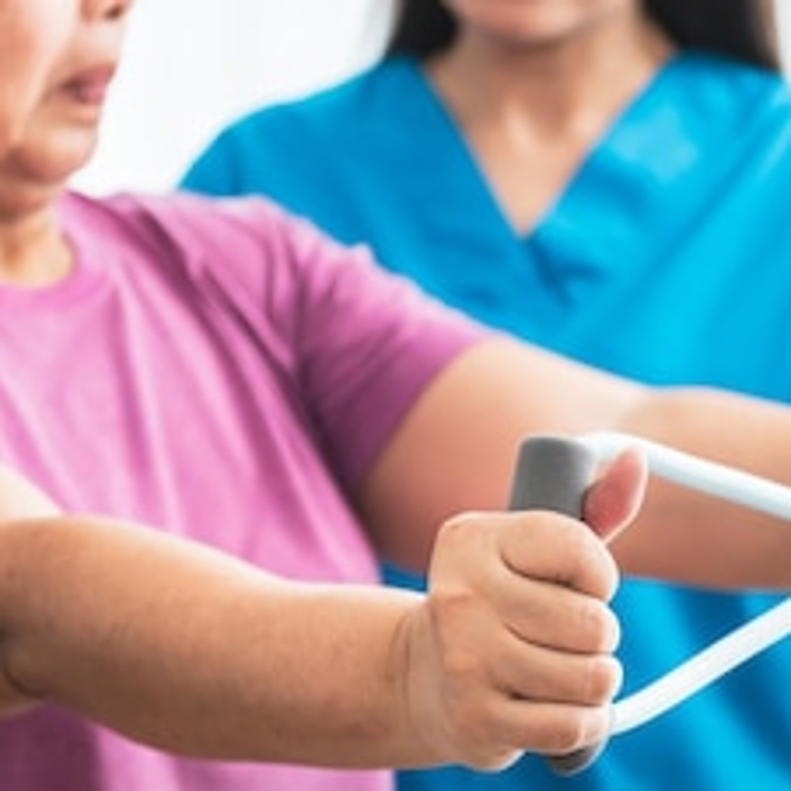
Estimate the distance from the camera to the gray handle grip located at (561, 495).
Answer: Its depth is about 1.96 m.
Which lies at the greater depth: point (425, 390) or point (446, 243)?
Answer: I think point (446, 243).
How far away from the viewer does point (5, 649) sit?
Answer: I'd say 2.11 m.
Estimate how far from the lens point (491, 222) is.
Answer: Approximately 2.90 m.
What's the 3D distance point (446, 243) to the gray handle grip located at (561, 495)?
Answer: That's roughly 0.97 m.
